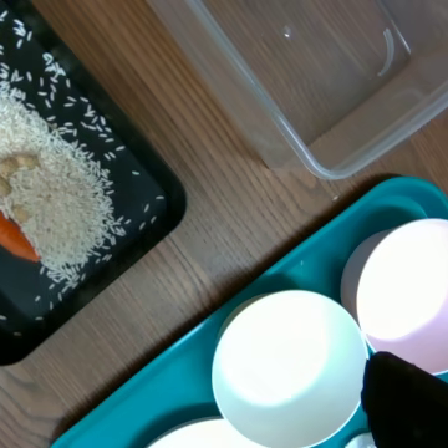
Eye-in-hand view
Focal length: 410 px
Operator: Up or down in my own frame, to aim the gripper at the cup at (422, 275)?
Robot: Down
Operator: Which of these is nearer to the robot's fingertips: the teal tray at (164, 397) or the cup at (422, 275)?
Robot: The teal tray
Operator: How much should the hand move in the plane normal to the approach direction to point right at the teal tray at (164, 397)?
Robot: Left by 0.7 cm and down by 20.0 cm
